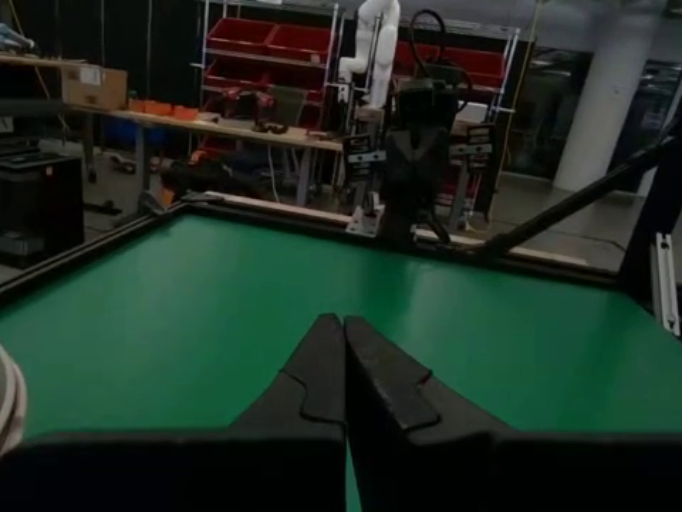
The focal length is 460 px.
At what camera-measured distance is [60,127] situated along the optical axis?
3395 millimetres

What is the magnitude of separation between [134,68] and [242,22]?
1.149m

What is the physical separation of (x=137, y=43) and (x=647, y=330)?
438.4cm

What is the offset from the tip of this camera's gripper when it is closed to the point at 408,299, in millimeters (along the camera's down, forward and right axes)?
(35, 485, 82)

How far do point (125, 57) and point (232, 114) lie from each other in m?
1.833

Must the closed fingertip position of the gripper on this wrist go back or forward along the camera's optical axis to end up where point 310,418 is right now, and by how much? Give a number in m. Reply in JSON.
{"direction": "back", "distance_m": 0.049}

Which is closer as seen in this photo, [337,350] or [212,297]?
[337,350]

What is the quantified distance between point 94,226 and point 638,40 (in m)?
4.978

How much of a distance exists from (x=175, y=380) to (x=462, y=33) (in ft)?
14.940

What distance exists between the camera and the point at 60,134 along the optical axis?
3.397 metres

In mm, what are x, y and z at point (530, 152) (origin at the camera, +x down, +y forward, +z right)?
(-1050, 4825, 1925)

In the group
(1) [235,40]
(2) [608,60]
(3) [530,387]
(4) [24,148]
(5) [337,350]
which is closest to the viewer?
(5) [337,350]

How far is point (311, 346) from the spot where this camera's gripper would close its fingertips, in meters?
0.023

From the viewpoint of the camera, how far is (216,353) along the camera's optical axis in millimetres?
417

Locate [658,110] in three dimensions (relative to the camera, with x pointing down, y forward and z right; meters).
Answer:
(-1.422, 4.679, 3.091)

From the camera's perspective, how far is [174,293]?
51.0cm

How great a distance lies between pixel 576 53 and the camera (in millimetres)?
4557

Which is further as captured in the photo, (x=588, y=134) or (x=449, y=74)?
(x=588, y=134)

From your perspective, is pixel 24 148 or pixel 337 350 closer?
pixel 337 350

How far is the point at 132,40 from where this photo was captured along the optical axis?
3.885m

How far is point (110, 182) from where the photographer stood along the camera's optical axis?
359.4cm

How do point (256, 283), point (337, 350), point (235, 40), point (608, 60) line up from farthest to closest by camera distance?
point (608, 60) → point (235, 40) → point (256, 283) → point (337, 350)

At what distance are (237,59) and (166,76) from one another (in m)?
0.835

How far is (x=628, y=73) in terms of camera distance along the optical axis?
453.2cm

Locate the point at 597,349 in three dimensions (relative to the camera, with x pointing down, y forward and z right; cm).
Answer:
(10.6, 54.1, 29.1)

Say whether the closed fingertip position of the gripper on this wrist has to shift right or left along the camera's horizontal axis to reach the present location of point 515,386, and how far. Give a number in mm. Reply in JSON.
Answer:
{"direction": "right", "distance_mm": 161}

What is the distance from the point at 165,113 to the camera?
9.007ft
